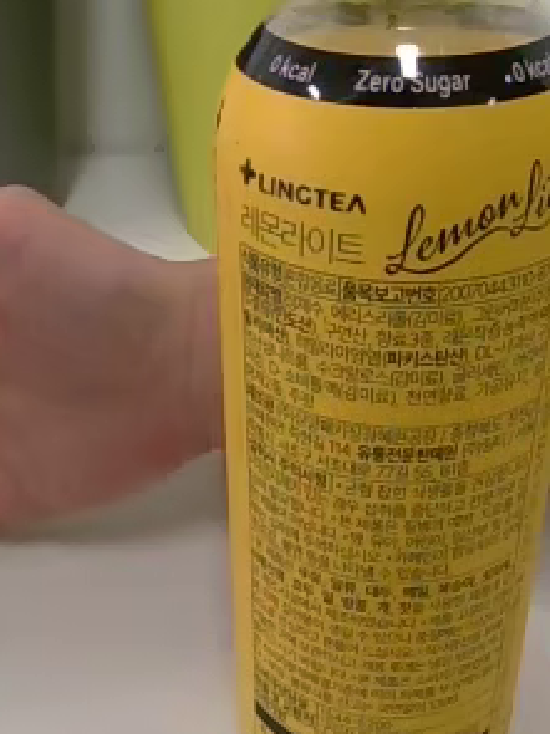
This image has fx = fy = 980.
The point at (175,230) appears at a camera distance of 50 cm.
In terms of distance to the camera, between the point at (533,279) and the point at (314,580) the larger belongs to the point at (314,580).
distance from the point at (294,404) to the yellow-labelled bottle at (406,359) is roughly 2 cm
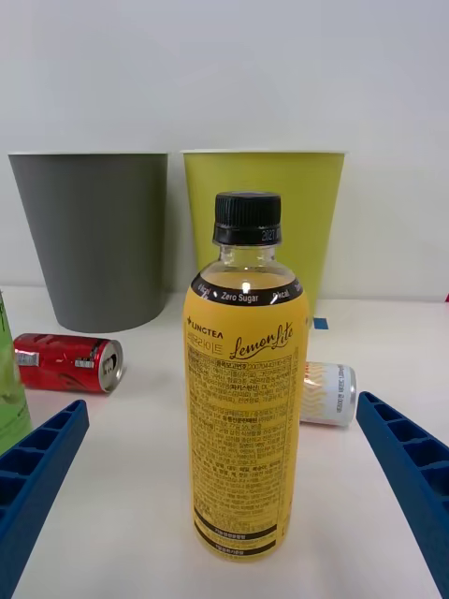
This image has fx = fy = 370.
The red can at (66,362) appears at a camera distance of 35 cm.
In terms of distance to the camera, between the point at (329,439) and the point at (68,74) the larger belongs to the point at (68,74).
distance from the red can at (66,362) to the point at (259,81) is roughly 43 cm
